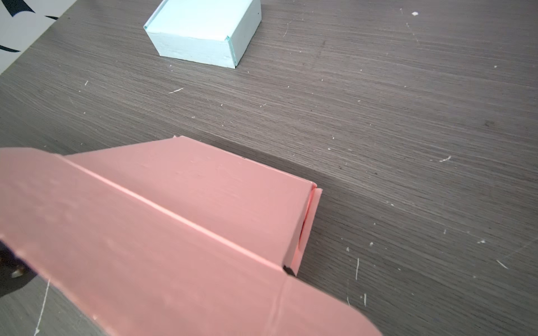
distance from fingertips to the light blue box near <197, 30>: 299 millimetres.
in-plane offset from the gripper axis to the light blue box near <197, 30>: Left: 80 millimetres, up: 132 millimetres.
